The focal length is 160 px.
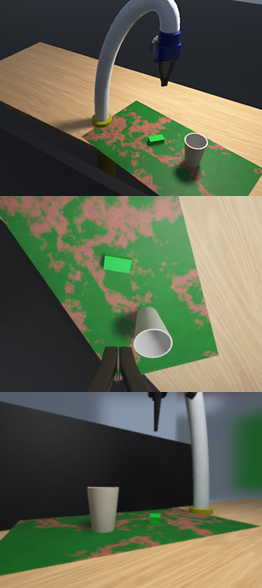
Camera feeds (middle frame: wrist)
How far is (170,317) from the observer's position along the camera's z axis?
0.435 metres

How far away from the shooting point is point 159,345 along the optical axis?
1.209ft

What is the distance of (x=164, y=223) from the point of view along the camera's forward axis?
0.336m

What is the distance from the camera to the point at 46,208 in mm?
315

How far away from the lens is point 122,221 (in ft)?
1.087

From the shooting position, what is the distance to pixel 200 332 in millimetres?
458

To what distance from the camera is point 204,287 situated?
400 mm

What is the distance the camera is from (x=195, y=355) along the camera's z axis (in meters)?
0.497

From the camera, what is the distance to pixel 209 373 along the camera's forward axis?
53.2cm

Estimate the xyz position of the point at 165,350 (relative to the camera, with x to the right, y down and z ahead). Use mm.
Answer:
(75, 124, 346)
